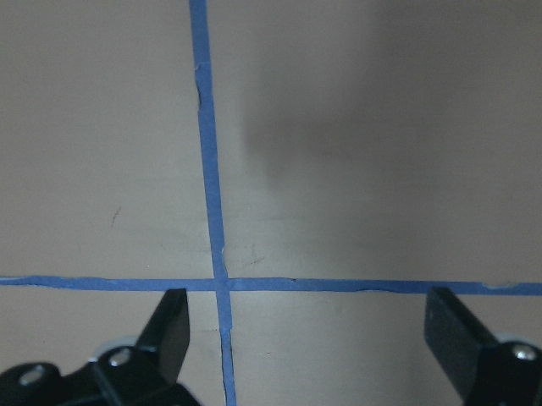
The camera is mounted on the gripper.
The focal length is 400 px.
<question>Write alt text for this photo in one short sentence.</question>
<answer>Two black gripper fingers above a plain greyish surface with crossing strips of blue tape.</answer>
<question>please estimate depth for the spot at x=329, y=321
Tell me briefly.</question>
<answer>Maybe 11.1 in.</answer>
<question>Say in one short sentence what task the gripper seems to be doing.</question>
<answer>The open gripper is hovering over a bare, marked surface without holding anything, so no particular task is clear.</answer>
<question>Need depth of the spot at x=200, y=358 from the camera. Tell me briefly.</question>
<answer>11.9 in or so.</answer>
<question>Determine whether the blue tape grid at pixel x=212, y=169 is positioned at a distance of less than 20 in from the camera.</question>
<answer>yes</answer>
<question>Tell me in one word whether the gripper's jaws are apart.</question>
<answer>Yes</answer>
